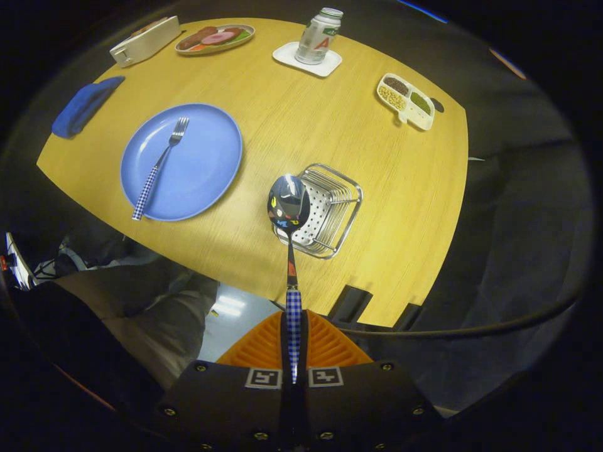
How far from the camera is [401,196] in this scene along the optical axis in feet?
1.13

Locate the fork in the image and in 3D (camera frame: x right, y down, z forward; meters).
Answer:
(152,179), at (-0.213, -0.079, 0.233)

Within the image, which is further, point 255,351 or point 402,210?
point 402,210

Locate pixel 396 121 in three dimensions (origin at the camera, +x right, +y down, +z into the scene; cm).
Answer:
(19.8, -25.0, 34.1)

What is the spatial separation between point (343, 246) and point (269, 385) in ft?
0.93

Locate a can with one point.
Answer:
(320,34)

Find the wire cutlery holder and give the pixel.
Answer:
(328, 210)

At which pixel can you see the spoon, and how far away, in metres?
[289, 206], 0.189 metres

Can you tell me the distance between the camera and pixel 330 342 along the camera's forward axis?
0.09 m

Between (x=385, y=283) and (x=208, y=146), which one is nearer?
(x=208, y=146)

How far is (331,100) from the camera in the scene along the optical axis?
0.31 meters

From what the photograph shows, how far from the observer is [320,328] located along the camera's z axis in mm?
107

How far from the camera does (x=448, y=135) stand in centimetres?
37.8

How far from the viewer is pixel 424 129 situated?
1.131 feet

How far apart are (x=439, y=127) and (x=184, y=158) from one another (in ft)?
1.84

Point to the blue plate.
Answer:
(203, 169)

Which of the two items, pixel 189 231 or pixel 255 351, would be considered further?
pixel 189 231

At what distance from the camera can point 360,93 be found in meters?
0.33

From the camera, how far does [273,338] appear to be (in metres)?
0.10

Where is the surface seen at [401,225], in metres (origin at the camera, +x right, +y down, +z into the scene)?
(0.183, -0.004, 0.345)

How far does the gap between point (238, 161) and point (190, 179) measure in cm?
8.2

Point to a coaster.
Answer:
[320, 70]

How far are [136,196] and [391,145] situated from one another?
45.1cm
